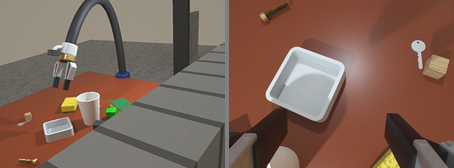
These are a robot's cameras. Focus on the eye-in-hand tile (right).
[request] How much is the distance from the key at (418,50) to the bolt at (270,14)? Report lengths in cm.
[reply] Looks like 30.1 cm.
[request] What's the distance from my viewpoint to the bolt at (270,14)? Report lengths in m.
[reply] Maybe 0.338 m.
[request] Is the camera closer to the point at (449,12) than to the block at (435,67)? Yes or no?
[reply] No.
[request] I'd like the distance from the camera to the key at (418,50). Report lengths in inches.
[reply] Close to 11.7 in.
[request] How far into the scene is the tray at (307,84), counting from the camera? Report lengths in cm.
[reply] Approximately 29.4 cm.
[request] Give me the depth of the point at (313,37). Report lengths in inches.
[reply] The point at (313,37) sits about 12.8 in away.
